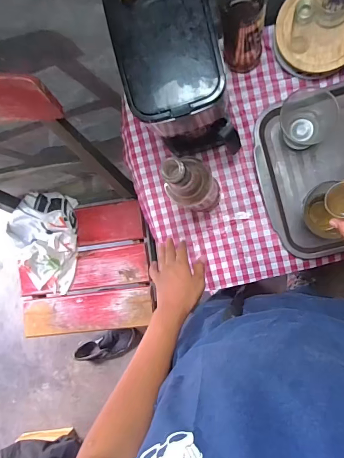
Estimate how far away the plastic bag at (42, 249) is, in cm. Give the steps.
Edge pixels: (41, 192), (41, 291)
Physical size ≈ 29.3 cm
Size in the image = 291 - 192 = 99 px
Focal length ≈ 350 px
Depth = focal length · physical size / size in the image = 350 · 29.3 / 99 = 103.6 cm
